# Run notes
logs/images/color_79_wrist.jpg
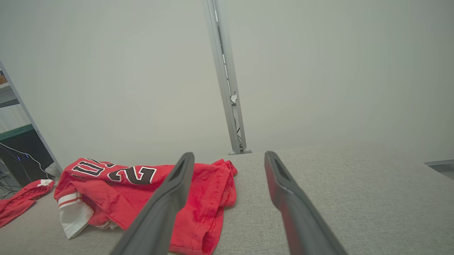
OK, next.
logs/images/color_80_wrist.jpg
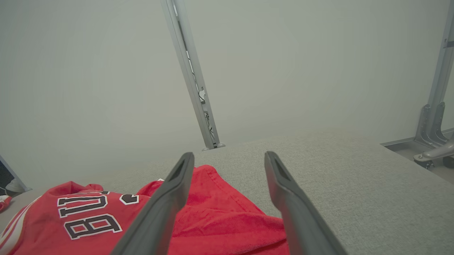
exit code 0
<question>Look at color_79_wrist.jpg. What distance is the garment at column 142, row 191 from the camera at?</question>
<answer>305 millimeters.</answer>
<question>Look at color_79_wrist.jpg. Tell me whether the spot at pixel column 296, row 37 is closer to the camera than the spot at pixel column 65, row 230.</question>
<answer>No.</answer>
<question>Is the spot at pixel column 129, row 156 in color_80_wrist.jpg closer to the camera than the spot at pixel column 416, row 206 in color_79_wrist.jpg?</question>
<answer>No.</answer>
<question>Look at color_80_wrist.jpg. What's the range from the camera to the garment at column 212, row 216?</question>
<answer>216 millimeters.</answer>
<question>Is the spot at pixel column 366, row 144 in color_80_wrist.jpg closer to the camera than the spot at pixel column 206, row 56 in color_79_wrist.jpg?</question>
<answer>Yes.</answer>
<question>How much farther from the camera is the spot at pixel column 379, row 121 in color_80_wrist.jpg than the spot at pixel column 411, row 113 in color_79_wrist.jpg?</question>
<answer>111 millimeters.</answer>
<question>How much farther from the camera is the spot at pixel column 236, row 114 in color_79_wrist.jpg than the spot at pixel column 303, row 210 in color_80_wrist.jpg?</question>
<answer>662 millimeters.</answer>
